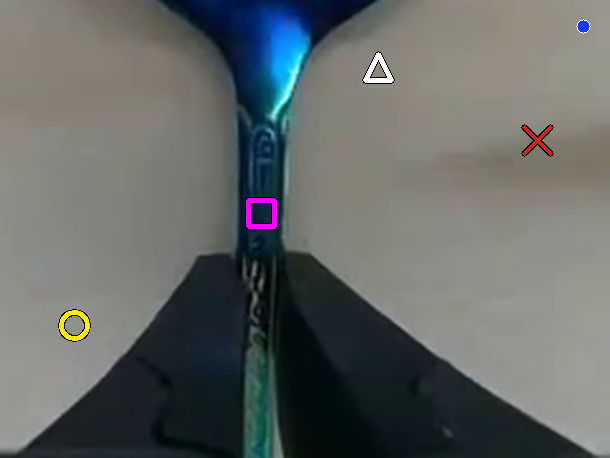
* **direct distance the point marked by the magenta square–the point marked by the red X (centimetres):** 3.9
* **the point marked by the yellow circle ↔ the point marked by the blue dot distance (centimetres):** 8.0
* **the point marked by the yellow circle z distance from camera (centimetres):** 11.6
